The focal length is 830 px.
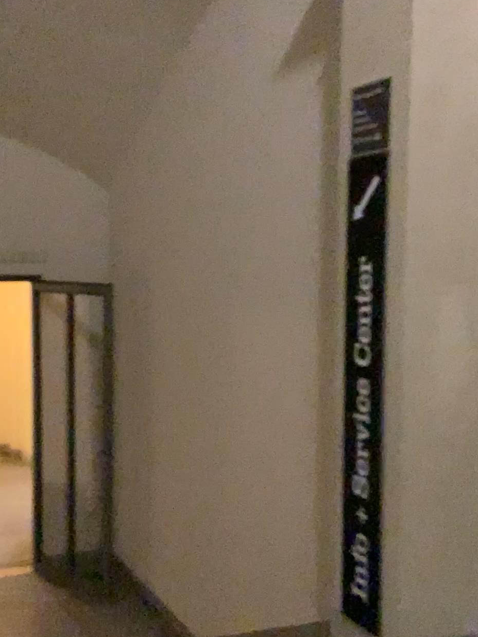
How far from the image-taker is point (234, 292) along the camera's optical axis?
14.1 feet

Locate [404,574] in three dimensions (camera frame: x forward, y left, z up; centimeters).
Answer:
(253, -51, -78)

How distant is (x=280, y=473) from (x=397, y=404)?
152cm

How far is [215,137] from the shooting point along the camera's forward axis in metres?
4.48

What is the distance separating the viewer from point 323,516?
353 centimetres

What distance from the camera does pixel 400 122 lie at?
7.94 ft

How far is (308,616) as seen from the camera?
12.1 feet

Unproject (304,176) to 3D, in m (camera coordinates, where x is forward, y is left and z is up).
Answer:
(3.64, -0.28, 0.62)

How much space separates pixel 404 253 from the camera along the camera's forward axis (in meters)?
2.44

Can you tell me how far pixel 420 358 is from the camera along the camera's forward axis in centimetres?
249

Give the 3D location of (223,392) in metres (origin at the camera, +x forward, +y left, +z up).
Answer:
(4.45, 0.08, -0.40)

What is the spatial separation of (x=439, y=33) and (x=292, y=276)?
58.6 inches

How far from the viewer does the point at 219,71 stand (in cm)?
441

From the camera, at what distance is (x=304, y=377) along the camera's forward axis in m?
3.65
